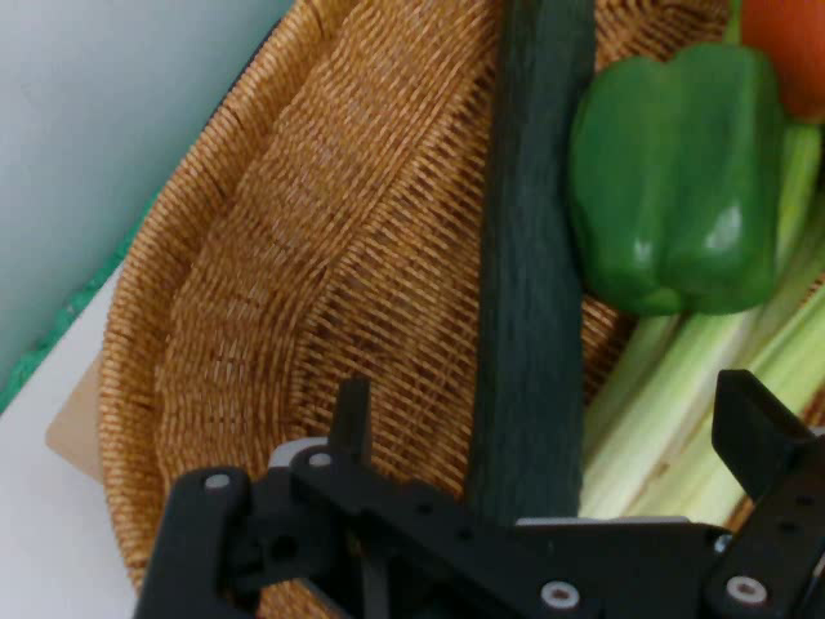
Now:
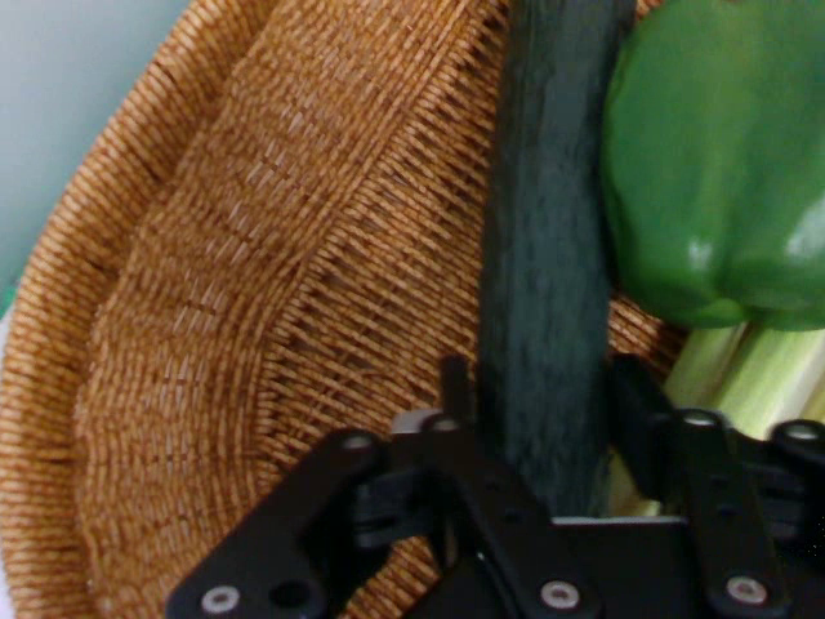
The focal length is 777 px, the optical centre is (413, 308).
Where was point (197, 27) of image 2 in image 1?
[257, 81]
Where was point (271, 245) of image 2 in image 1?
[303, 253]
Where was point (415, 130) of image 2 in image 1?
[419, 164]
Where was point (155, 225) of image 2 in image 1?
[218, 231]
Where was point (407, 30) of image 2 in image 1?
[413, 86]
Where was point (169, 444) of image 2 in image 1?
[221, 409]
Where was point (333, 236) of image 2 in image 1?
[353, 246]
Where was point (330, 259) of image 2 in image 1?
[351, 265]
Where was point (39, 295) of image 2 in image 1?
[135, 277]
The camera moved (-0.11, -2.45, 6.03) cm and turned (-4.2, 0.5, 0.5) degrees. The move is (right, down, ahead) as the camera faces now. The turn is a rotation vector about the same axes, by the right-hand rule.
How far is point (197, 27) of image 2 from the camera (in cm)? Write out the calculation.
In image 1: (257, 81)
Lens distortion: small
With the camera's turn undone = (257, 81) rotated by (4.2, -0.5, -0.5) degrees = (244, 19)
Shift in x = 244 − 197 = 47 px
Pixels from centre = 244 − 413 = -169 px
Depth = (focal length × move right − pixels from centre × move ahead) ÷ shift = (777 × (-0.11) − (-169) × 6.03) ÷ 47 = (-85.47 − (-1019.07)) ÷ 47 = 933.6 ÷ 47 = 19.9 cm
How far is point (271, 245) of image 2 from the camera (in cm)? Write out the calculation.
In image 1: (303, 253)
Lens distortion: small
With the camera's turn undone = (303, 253) rotated by (4.2, -0.5, -0.5) degrees = (294, 196)
Shift in y = 196 − 245 = -49 px
Pixels from centre = 196 − 308 = -112 px
Depth = (focal length × move down − pixels from centre × move ahead) ÷ shift = (777 × (-2.45) − (-112) × 6.03) ÷ (-49) = (-1903.65 − (-675.36)) ÷ (-49) = -1228.29 ÷ (-49) = 25.1 cm
